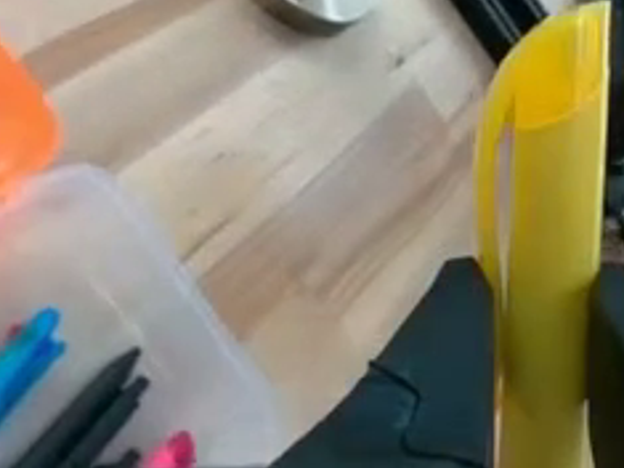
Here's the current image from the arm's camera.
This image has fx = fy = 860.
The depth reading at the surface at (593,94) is 3.6 in.
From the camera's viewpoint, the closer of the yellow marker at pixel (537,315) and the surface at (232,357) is the yellow marker at pixel (537,315).
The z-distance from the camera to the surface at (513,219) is 3.7 in.
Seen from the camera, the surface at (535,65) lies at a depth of 3.6 in.
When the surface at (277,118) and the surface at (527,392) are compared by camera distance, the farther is the surface at (277,118).
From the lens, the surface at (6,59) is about 13.0 in away.
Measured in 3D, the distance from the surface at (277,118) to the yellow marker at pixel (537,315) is 14.3 in.
